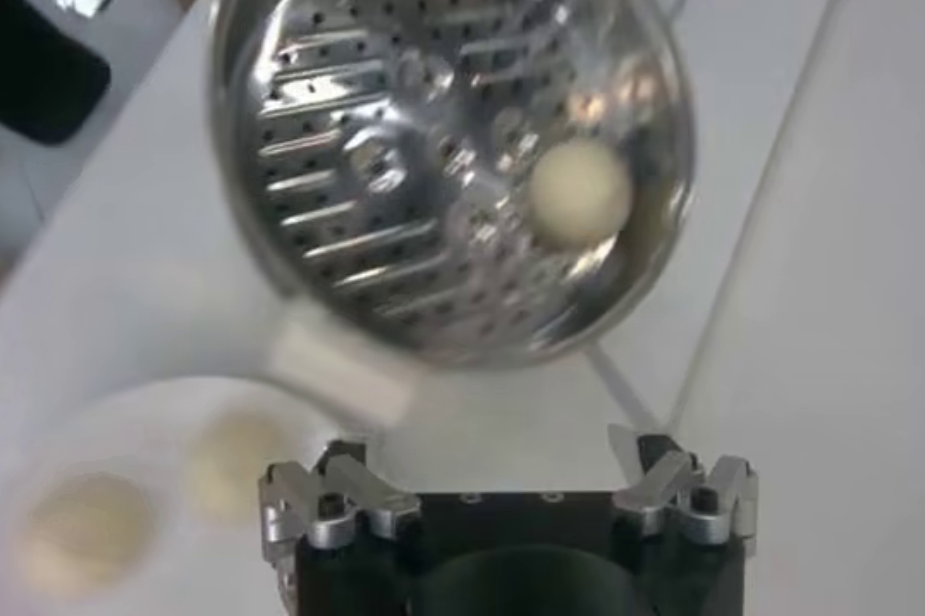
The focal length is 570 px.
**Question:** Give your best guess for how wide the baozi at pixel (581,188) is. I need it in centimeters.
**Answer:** About 6.8 centimeters

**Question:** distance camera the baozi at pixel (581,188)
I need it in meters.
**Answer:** About 0.382 meters

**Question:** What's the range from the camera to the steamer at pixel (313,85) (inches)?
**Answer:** About 14.2 inches

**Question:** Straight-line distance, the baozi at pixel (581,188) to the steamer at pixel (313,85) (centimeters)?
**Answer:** About 18.7 centimeters

